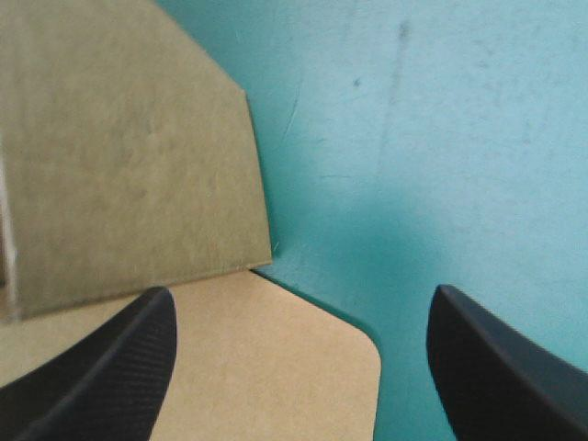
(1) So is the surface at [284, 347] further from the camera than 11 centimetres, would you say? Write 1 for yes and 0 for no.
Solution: 1
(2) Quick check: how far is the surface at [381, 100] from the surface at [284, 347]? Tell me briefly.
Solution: Around 15.1 centimetres.
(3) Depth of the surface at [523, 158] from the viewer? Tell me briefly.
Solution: 24.1 centimetres or so.
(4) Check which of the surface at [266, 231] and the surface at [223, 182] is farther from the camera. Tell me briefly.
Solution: The farther one is the surface at [266, 231].
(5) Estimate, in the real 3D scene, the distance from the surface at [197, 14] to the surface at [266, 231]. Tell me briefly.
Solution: Best guess: 13.6 centimetres.
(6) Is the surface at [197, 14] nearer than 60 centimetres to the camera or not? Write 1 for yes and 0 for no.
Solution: 1
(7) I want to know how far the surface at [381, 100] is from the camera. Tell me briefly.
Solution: Looks like 25.3 centimetres.
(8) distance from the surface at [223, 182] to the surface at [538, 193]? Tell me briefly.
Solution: About 16.4 centimetres, straight-line.
